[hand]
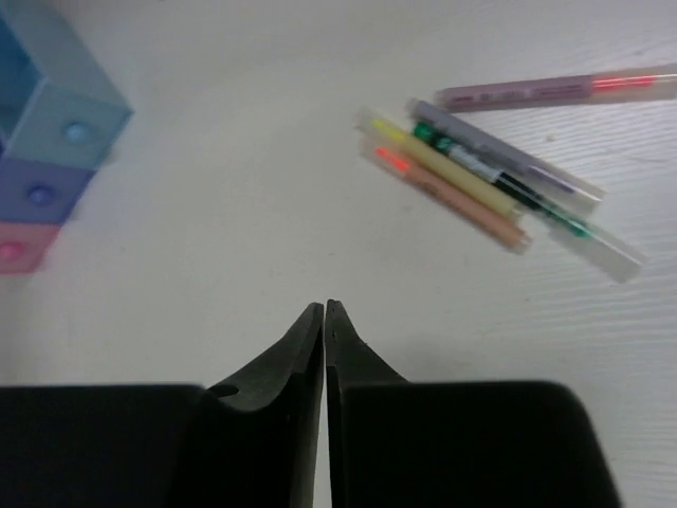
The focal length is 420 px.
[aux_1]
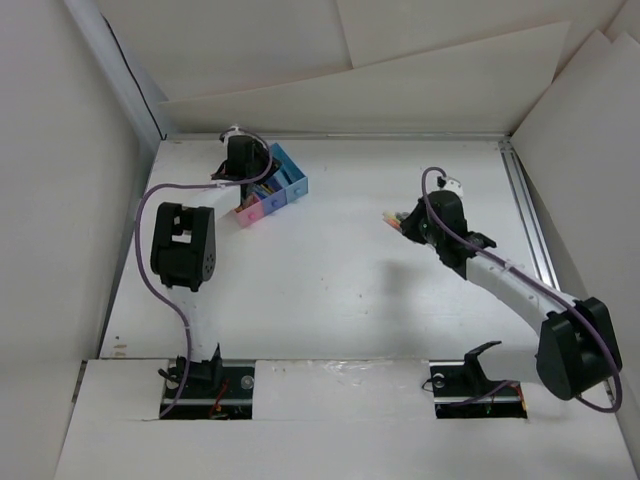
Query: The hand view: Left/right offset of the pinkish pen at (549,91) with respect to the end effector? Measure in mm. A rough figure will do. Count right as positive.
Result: 115
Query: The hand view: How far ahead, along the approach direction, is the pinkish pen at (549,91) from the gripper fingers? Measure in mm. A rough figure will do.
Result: 124
